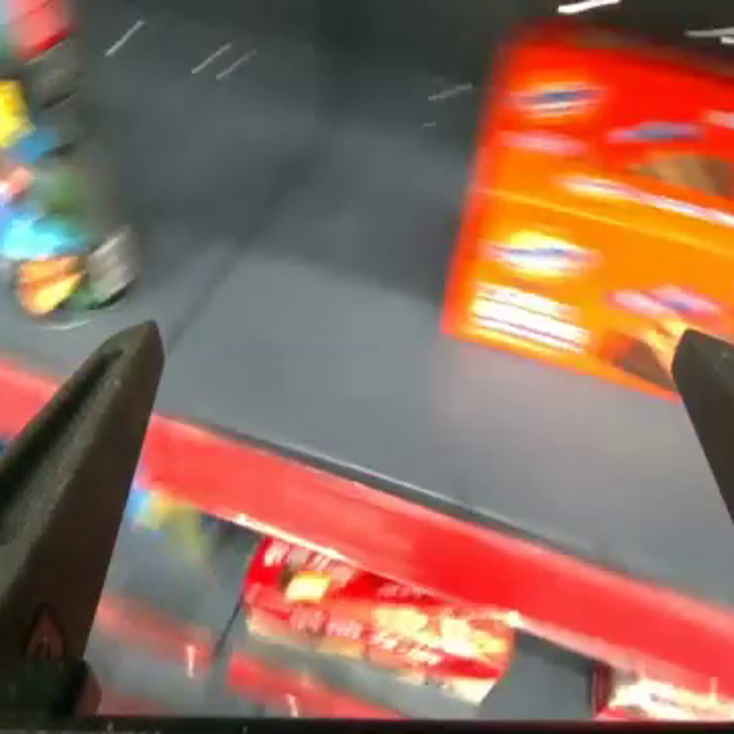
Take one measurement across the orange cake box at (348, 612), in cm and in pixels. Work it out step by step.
Physical size ≈ 22.4 cm
Endpoints: (245, 581), (508, 662)
Size in pixels = √((508 - 245)² + (662 - 581)²) = 275 px
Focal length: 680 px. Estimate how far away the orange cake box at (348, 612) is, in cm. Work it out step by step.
Distance = focal length × physical size / size in pixels = 680 × 22.4 / 275 = 55.4 cm
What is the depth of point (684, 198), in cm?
29.8
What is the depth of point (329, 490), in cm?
31.8
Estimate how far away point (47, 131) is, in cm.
27.5
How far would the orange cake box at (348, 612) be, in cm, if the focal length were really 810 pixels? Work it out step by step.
Distance = focal length × physical size / size in pixels = 810 × 22.4 / 275 = 66.0 cm
